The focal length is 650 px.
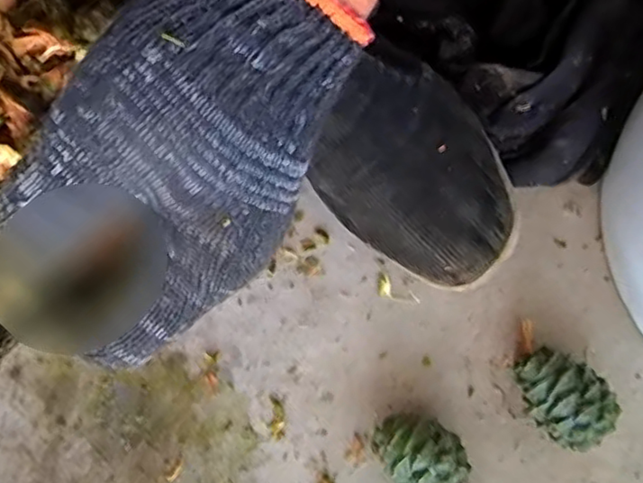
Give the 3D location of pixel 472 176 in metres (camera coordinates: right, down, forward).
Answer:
(0.083, -0.036, 0.356)

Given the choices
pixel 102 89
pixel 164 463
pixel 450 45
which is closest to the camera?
pixel 102 89

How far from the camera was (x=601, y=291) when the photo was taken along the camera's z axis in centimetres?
37.6

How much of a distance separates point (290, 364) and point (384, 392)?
0.06 meters

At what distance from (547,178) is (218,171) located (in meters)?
0.26

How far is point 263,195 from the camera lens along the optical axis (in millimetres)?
187

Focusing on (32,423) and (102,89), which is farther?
(32,423)

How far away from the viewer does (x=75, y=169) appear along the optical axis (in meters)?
0.17

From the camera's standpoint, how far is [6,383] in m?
0.37

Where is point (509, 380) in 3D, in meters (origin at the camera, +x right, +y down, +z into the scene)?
(0.106, 0.078, 0.365)

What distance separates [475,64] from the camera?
1.279 feet

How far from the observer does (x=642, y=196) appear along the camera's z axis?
31.6cm

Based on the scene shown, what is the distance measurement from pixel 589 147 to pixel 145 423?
0.30 metres

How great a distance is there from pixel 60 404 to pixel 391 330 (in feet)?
0.63

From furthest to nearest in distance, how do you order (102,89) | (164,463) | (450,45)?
(450,45) → (164,463) → (102,89)

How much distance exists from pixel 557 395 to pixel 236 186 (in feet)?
0.73

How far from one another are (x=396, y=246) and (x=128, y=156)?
20.6 centimetres

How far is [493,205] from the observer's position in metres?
0.36

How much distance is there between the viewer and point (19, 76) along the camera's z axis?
39.7 cm

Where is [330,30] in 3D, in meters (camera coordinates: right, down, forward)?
(0.002, -0.059, 0.182)

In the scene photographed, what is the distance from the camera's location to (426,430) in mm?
327

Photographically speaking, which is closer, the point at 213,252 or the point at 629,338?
the point at 213,252

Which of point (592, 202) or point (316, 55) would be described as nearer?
point (316, 55)
